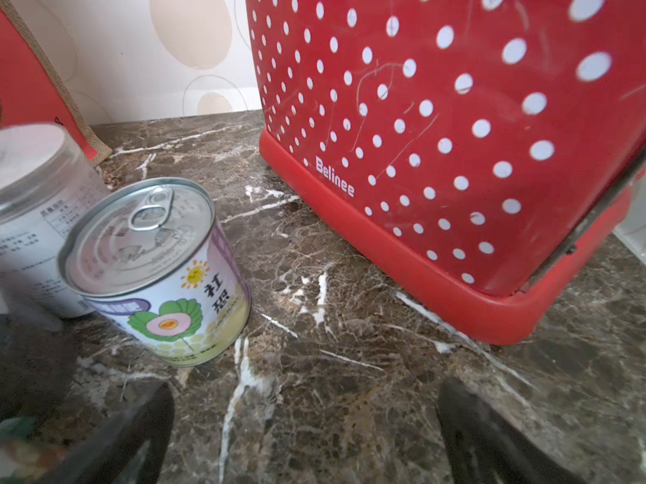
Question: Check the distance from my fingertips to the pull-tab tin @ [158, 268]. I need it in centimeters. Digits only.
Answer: 8.1

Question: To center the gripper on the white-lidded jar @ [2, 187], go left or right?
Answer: left

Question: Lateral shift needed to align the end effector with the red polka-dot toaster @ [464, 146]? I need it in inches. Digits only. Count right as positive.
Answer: 2.5

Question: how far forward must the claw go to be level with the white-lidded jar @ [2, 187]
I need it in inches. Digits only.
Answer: 2.7

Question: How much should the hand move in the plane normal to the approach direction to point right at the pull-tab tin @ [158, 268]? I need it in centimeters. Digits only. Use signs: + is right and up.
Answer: (-6.6, 2.3)

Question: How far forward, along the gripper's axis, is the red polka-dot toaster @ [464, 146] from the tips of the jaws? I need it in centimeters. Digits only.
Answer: 5.2

